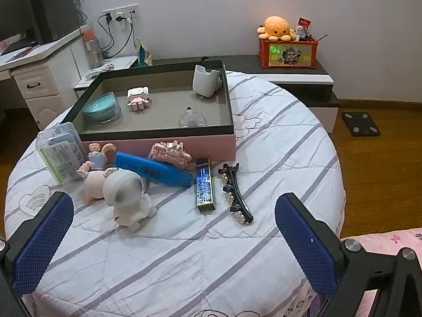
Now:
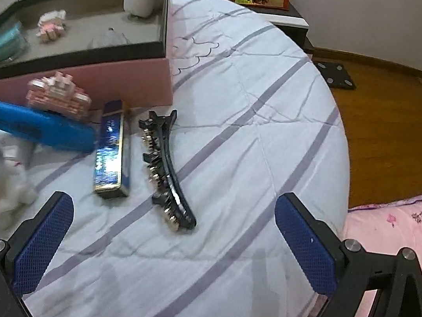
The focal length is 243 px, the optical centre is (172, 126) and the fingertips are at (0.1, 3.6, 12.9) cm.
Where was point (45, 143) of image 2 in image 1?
[161, 181]
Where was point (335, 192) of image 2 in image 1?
[331, 206]
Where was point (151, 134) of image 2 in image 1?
[226, 176]
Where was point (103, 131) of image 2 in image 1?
[197, 175]
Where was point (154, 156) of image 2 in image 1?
[229, 187]
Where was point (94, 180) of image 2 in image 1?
[197, 200]
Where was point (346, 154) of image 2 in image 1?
[341, 184]
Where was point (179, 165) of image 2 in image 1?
[242, 192]
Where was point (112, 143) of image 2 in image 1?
[205, 181]
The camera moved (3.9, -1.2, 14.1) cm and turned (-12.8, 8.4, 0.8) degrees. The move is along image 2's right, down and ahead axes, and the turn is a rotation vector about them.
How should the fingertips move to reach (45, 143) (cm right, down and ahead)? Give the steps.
Match in image 1: (161, 181)
Lens distortion: too large to triangulate
Depth ≈ 17.0 cm
Right of the camera ≈ -9.9 cm
Down from the camera ≈ 1.3 cm
From the fingertips = (right, down, depth) - fingertips = (-9.9, 1.3, 17.0) - (0.1, 3.6, 12.9) = (-10.0, -2.3, 4.1) cm
Between the fingers? no
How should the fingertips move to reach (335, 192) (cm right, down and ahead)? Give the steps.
Match in image 1: (331, 206)
Lens distortion: too large to triangulate
Depth ≈ 13.9 cm
Right of the camera ≈ 11.5 cm
Down from the camera ≈ 4.7 cm
From the fingertips = (right, down, depth) - fingertips = (11.5, 4.7, 13.9) - (0.1, 3.6, 12.9) = (11.4, 1.1, 1.0) cm
Between the fingers? no
